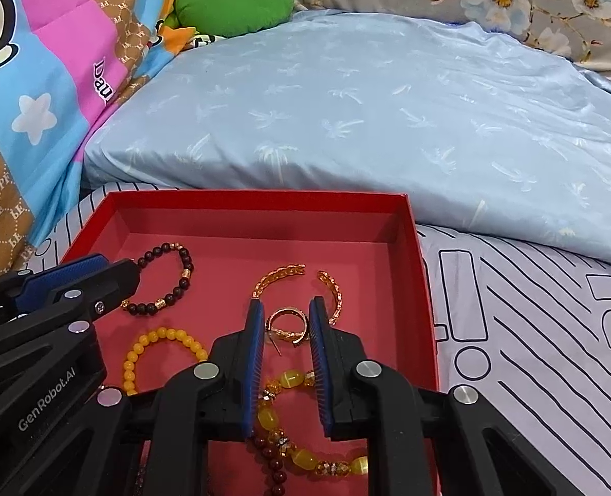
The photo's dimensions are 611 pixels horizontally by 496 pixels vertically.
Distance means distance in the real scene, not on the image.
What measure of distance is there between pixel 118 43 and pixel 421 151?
466 mm

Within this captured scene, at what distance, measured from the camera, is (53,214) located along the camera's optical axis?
298mm

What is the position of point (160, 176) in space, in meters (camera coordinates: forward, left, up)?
(0.306, 0.153, 0.075)

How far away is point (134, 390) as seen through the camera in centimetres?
16.7

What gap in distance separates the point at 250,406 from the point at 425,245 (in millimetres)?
202

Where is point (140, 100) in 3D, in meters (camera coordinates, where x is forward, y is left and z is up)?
(0.394, 0.246, 0.220)

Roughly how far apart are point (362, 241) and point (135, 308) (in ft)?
0.580

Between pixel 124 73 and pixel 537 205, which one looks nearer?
pixel 537 205

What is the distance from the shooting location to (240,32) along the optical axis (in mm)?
668

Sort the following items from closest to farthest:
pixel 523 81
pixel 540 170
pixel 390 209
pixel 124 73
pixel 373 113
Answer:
pixel 390 209
pixel 540 170
pixel 373 113
pixel 124 73
pixel 523 81

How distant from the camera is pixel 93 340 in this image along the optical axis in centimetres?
7.5

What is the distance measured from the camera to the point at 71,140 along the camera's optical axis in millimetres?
304

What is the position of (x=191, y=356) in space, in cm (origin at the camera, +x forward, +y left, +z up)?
(18.6, 7.1, -7.0)

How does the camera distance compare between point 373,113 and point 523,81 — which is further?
point 523,81

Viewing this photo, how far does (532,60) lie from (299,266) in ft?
2.737

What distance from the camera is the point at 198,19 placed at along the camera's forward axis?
611mm

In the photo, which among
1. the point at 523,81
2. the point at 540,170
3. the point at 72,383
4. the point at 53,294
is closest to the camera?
the point at 72,383

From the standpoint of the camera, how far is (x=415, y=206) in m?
0.247

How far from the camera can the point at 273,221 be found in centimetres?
23.6

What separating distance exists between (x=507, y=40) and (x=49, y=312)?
103.9 cm

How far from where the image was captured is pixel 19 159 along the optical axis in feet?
0.765

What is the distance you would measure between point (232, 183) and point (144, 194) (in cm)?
8.5

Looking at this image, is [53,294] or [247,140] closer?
[53,294]
